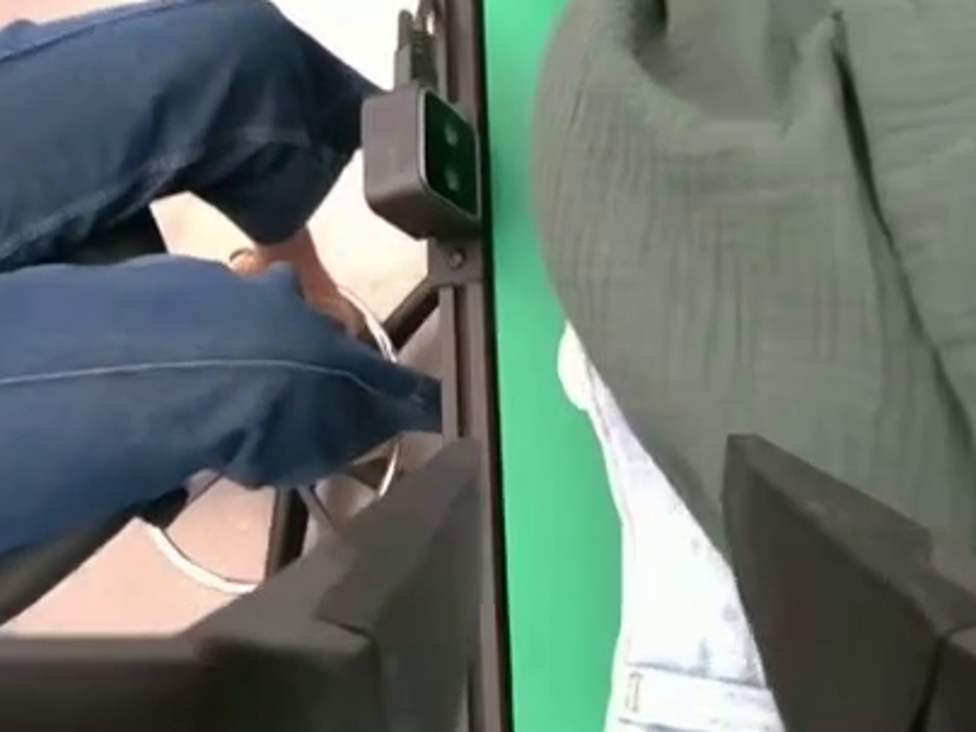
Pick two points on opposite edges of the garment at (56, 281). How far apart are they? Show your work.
True size ≈ 38.4 cm
Edge pixels: (2, 31), (108, 515)
Size in pixels = √((108 - 2)² + (515 - 31)²) = 495 px
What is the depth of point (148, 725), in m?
0.035
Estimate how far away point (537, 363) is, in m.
0.308
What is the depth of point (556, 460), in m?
0.298
